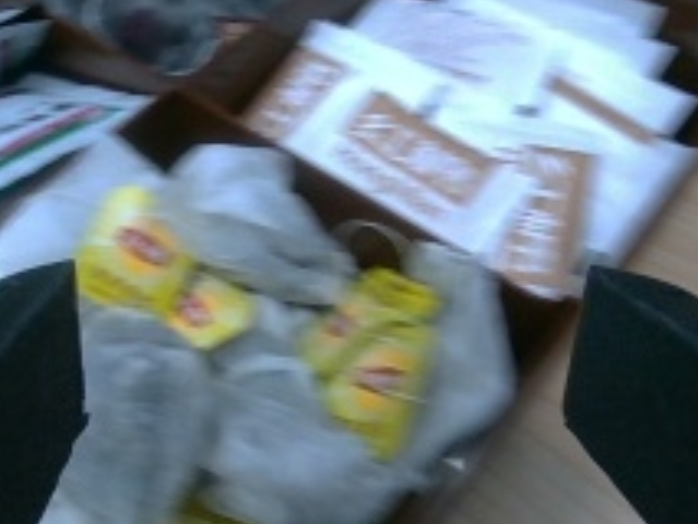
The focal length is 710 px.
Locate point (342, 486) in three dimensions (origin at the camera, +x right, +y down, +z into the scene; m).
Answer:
(-0.001, 0.040, 0.128)

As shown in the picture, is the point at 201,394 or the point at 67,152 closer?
the point at 201,394

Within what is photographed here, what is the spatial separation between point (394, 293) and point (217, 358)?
45mm

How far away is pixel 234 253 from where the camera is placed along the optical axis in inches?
6.84

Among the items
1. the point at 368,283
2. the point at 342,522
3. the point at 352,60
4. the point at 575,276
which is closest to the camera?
the point at 342,522

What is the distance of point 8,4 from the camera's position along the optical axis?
0.778ft

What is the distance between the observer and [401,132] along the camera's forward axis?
0.710 feet

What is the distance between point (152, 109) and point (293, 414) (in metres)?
0.102

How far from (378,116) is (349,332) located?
0.079m

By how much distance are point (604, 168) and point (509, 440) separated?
0.083 metres

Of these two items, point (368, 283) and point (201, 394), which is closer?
point (201, 394)

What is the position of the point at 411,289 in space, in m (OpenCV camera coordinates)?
(0.014, 0.007, 0.174)

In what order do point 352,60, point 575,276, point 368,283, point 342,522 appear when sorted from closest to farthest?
point 342,522, point 368,283, point 575,276, point 352,60

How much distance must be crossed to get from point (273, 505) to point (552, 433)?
0.100 metres

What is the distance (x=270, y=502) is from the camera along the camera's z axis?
128 mm

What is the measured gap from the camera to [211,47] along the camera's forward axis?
232 mm

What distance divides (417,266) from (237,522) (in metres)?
0.074

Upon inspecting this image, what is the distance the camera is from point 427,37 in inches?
9.70

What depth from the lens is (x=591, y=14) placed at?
0.246 metres

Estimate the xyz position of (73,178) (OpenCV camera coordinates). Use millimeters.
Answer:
(-71, -22, 177)

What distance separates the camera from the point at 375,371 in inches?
6.23

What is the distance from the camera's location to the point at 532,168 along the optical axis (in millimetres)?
213

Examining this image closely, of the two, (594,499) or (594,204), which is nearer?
(594,499)
